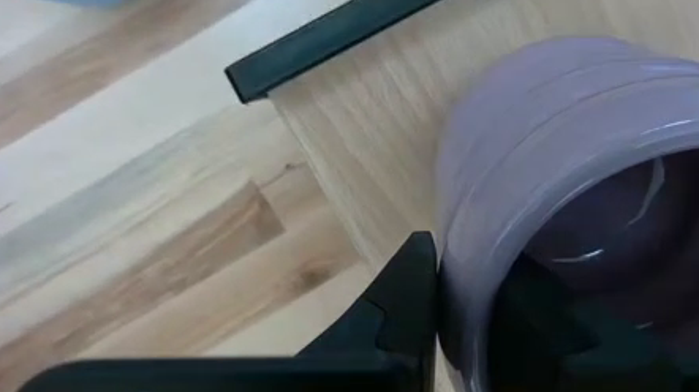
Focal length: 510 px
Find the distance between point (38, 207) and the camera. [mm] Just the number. 336
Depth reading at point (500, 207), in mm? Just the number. 84
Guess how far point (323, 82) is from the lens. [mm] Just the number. 172
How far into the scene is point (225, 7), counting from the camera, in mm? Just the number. 305
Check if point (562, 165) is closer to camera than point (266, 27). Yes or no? Yes
